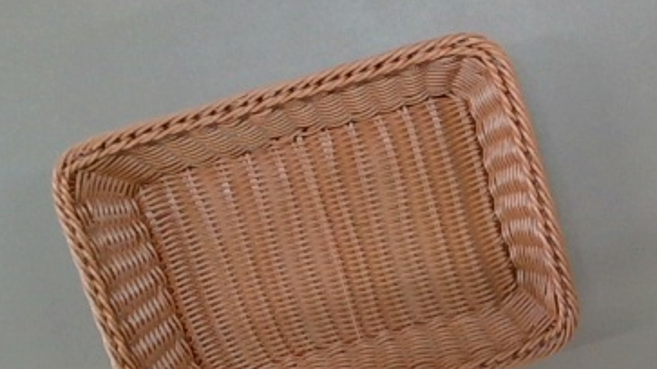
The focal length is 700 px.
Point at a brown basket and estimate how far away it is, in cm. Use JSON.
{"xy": [285, 98], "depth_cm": 49.2}
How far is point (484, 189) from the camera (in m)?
0.56
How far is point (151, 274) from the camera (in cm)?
55.3
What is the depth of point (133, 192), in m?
0.55
